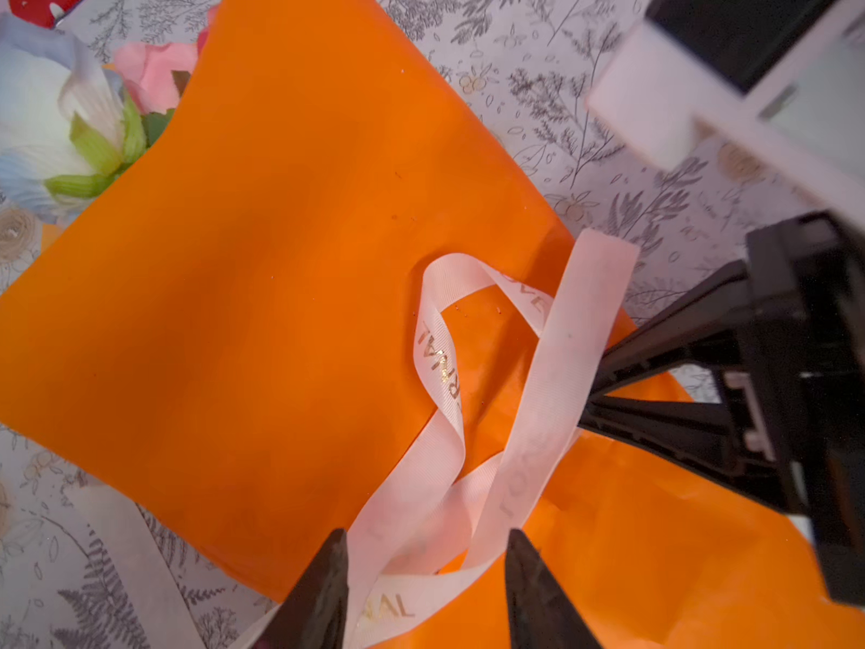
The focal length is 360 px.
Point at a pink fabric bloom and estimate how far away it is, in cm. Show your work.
Pixel: (160, 68)
Edges: (154, 111), (156, 45)
Size in the image = √((156 - 154)² + (111 - 45)²) = 66 px
Actual size ≈ 3.9 cm
Depth = focal length × actual size / size in the image = 360 × 3.9 / 66 = 21.3 cm
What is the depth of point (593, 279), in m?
0.155
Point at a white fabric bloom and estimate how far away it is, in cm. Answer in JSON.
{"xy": [31, 112], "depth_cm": 15.4}
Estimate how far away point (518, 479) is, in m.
0.147
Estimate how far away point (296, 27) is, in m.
0.183
